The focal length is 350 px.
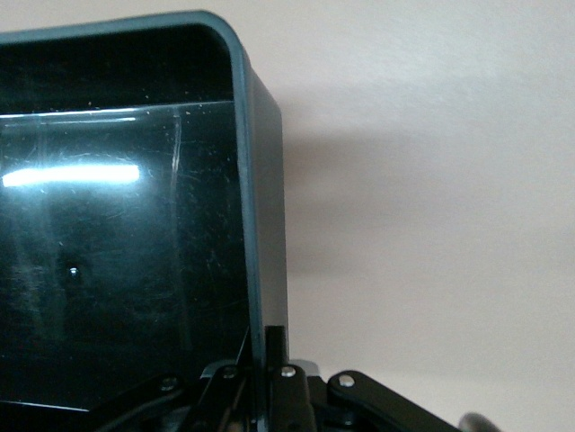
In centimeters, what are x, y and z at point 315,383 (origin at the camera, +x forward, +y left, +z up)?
(11.8, -0.9, -5.7)

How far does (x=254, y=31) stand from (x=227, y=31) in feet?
0.635

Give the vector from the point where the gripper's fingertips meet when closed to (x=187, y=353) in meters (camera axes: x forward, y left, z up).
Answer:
(0.078, 0.061, -0.035)

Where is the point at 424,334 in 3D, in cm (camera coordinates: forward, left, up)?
(31.4, -12.3, -10.6)

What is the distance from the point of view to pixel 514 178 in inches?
10.49

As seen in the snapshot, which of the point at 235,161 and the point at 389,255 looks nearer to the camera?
the point at 235,161

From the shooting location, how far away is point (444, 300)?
0.993 feet

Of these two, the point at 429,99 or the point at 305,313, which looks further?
the point at 305,313

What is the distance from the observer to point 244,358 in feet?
0.428

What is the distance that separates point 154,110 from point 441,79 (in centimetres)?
20.3

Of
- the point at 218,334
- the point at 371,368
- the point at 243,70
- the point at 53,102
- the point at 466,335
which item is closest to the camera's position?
the point at 243,70

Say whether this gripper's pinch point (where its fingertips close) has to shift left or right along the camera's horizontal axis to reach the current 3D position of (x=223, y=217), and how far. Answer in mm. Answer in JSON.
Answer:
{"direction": "left", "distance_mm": 31}

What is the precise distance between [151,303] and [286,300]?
4.06 inches

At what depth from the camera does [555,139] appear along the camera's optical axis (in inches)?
10.02

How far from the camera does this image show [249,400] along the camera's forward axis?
4.84 inches

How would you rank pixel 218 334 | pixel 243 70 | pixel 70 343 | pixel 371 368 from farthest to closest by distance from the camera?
pixel 371 368 > pixel 70 343 > pixel 218 334 > pixel 243 70

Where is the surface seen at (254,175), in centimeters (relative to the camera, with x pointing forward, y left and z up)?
(11.3, 1.1, 1.3)

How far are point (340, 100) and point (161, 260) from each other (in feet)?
0.586

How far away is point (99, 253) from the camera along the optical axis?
23.5 centimetres

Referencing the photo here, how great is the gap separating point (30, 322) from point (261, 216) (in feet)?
0.791

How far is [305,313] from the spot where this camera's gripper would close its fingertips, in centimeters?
16.9

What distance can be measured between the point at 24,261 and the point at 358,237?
10.07 inches

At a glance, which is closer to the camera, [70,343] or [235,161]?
[235,161]

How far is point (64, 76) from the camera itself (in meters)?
0.146

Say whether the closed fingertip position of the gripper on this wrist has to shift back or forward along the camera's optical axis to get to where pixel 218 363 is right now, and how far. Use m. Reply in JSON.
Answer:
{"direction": "forward", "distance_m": 0.076}

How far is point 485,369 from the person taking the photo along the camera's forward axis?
31.4cm

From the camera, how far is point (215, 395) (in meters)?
0.103
